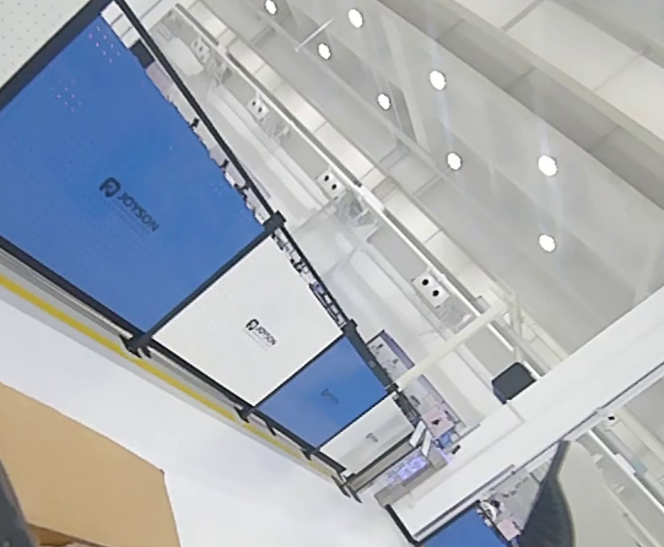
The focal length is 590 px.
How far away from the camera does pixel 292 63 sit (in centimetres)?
884.3

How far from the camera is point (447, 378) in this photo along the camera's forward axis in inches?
295.71

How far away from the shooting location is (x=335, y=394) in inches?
200.58

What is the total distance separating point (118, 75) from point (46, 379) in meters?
1.254

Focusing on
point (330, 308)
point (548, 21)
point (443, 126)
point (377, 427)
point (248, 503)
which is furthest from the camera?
point (443, 126)

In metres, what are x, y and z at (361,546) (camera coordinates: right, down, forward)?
(0.289, 2.316, 4.733)

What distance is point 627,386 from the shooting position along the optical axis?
5.798 metres

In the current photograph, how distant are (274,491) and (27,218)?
235.8 cm

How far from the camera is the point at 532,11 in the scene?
23.566 ft

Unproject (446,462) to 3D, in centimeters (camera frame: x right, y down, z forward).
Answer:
(121.8, 195.9, 601.9)

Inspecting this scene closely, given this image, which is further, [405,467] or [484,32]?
[484,32]

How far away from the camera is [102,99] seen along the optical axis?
2.509 m

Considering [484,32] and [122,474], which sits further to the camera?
[484,32]

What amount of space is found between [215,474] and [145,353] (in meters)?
0.887

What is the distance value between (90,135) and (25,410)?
234.8cm

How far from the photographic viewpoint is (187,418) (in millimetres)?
3424

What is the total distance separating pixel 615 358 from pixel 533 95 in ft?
11.050

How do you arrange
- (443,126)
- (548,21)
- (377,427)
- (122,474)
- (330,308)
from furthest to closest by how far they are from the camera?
(443,126)
(548,21)
(377,427)
(330,308)
(122,474)

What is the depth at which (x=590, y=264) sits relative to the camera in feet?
25.190

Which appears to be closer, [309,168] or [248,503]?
[248,503]

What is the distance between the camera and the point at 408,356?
25.032ft

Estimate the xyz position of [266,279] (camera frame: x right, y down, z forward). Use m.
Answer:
(-0.396, 0.034, 3.717)

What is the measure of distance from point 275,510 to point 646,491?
5837 millimetres
